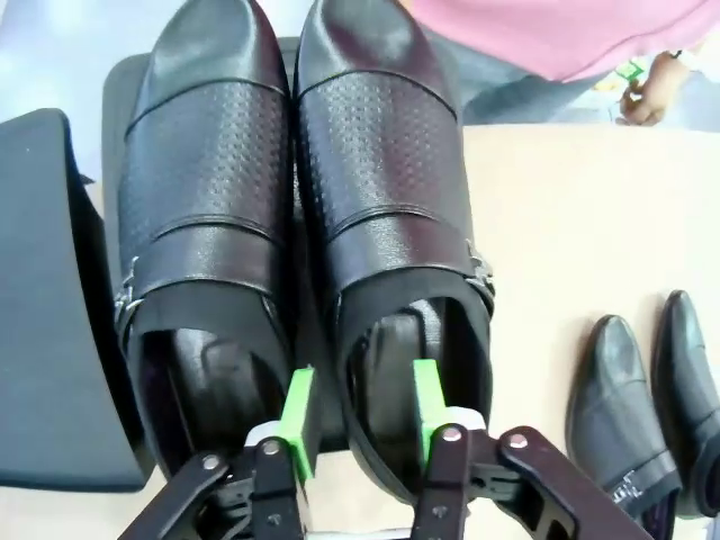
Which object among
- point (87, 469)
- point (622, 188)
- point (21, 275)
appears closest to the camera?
point (21, 275)

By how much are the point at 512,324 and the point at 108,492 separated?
1.140 ft

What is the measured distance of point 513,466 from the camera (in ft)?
0.310

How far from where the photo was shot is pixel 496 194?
34.5 cm

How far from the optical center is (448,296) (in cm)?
14.2

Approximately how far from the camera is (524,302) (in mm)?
343

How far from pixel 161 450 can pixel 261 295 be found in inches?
3.38

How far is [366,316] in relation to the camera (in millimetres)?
139

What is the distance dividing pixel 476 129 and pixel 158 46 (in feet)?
0.908

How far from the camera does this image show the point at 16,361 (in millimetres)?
193

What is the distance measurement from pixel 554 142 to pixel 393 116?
0.896 ft

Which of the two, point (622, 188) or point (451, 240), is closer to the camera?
point (451, 240)

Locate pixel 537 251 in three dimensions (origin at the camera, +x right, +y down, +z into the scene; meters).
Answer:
(0.158, -0.023, 0.348)

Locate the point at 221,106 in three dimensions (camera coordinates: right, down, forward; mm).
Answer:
(-61, -73, 159)

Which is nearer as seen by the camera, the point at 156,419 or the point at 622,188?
the point at 156,419

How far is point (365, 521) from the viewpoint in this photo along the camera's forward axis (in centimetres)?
30.6

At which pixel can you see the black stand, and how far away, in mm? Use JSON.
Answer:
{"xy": [119, 83], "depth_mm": 185}

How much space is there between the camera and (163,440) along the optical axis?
0.496 feet
